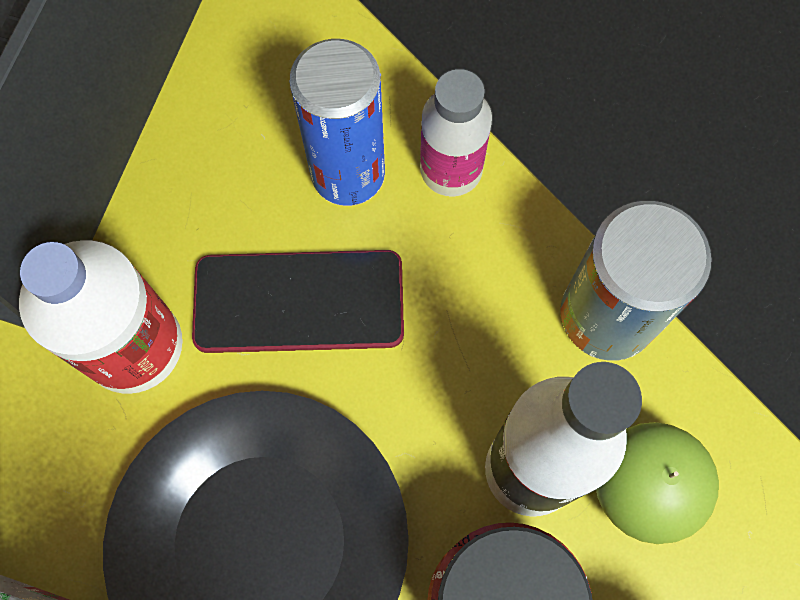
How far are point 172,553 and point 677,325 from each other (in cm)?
36.4

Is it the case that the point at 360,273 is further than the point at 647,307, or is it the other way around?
the point at 360,273

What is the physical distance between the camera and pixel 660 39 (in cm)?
164.4

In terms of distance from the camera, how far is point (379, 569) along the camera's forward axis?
564 mm

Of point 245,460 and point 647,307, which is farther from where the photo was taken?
point 245,460

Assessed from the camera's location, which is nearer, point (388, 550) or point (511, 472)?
point (511, 472)

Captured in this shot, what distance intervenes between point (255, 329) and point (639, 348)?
0.830 ft

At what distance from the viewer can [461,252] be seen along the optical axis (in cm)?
64.1

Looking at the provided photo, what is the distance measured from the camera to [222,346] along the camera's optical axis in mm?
613

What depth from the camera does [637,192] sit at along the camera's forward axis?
1554 millimetres

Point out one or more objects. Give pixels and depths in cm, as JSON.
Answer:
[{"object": "can", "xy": [634, 279], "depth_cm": 50.5}]

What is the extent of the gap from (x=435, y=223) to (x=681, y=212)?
0.186m

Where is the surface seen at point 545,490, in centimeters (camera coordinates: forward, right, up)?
(45.8, 7.3, -9.5)

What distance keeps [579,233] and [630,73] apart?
3.536 ft

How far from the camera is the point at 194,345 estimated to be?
2.017 feet

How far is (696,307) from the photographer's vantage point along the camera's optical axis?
4.893 feet

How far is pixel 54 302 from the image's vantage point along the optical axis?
48.3cm

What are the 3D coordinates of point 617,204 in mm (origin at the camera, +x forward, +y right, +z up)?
(1547, 367, 161)
